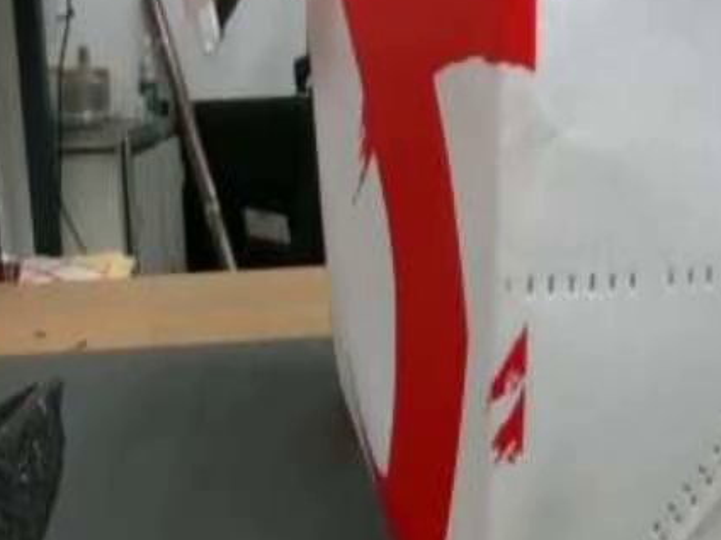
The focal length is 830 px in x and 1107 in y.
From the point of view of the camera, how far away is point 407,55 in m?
0.217

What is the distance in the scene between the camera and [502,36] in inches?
6.58

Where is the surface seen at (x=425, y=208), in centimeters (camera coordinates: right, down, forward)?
(1.6, -1.1, 21.1)

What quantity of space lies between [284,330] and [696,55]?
47.0 centimetres

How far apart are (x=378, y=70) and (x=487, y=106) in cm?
7.1

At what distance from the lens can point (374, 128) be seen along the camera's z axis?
0.244 meters

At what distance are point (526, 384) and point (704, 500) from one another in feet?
0.160

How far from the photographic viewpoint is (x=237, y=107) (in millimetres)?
2725

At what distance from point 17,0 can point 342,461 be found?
1.176 meters

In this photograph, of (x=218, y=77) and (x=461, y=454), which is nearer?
(x=461, y=454)

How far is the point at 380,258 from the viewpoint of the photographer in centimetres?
25.7

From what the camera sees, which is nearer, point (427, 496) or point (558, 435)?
point (558, 435)

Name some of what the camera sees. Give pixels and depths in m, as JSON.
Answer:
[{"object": "takeout bag", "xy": [706, 269], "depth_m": 0.180}]

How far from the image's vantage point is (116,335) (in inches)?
24.40

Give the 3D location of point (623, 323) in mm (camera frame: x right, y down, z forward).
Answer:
(56, 9, 178)

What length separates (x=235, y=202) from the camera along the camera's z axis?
2759 mm

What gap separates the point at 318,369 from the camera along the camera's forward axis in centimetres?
51.9
